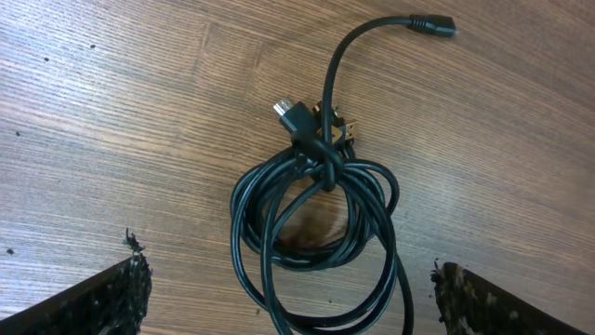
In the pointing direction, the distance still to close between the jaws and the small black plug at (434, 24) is 17.9 cm.
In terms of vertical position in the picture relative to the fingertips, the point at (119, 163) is further up.
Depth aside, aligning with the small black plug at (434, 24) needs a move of 10.3 cm right and 7.0 cm up.
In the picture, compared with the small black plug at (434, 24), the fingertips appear lower.
